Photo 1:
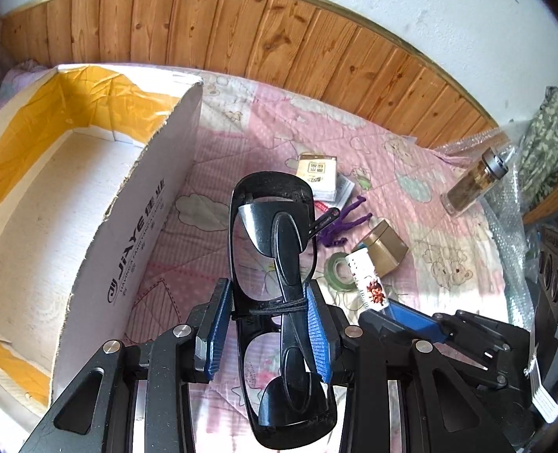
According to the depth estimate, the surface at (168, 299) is 20 cm from the camera.
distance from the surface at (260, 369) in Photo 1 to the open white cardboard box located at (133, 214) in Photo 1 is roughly 17 cm
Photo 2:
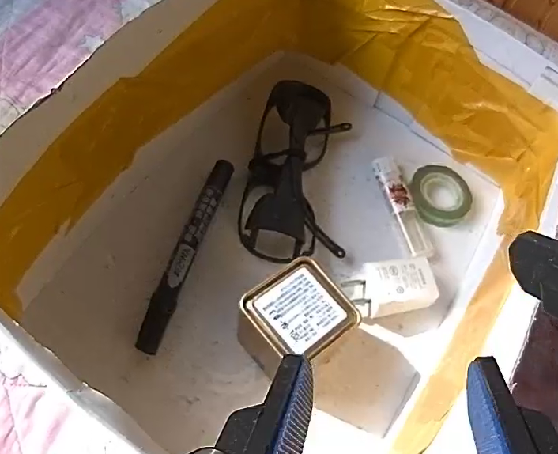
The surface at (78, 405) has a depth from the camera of 13 cm.
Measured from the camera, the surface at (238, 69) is 35 cm away.
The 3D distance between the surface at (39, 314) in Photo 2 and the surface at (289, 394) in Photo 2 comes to 22 cm.
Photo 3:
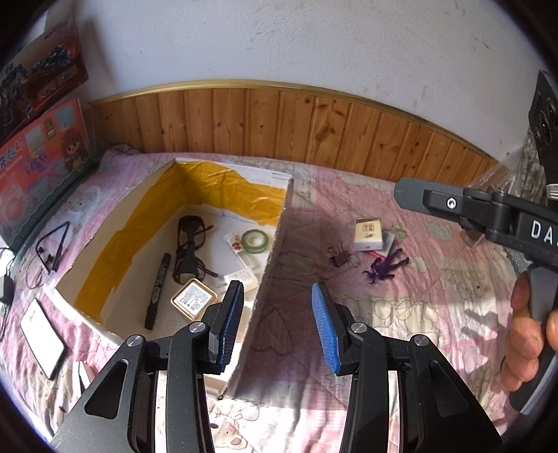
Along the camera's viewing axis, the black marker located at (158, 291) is 27 cm out.
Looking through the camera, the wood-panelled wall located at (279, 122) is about 52 cm away.
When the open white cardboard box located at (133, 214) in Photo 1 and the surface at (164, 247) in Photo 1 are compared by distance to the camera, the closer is the open white cardboard box located at (133, 214) in Photo 1.
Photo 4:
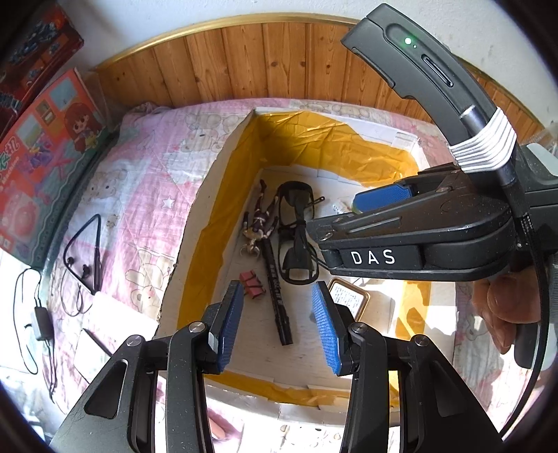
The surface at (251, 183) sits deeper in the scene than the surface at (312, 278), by 6 cm.
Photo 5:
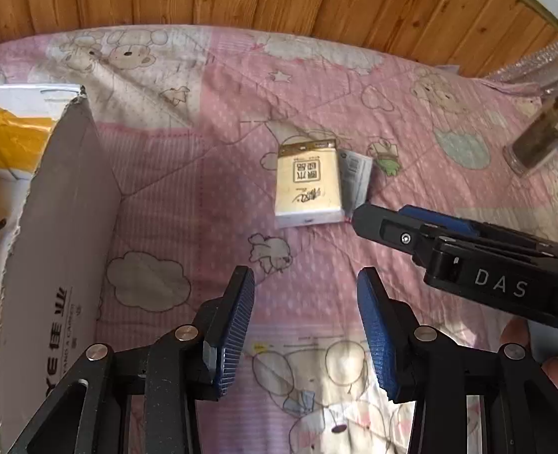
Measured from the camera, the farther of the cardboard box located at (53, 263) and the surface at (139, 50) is the surface at (139, 50).
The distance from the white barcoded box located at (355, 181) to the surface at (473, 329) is 20 cm.
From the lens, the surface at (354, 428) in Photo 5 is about 20 cm away.
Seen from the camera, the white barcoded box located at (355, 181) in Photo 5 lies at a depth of 27 cm.
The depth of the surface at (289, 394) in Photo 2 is 10 cm.
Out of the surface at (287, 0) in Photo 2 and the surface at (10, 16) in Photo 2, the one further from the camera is the surface at (10, 16) in Photo 2.
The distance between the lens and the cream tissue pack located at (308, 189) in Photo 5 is 24 cm.
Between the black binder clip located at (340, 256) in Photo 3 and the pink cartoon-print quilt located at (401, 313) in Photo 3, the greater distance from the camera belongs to the black binder clip.
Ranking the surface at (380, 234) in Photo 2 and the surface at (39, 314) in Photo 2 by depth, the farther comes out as the surface at (380, 234) in Photo 2.
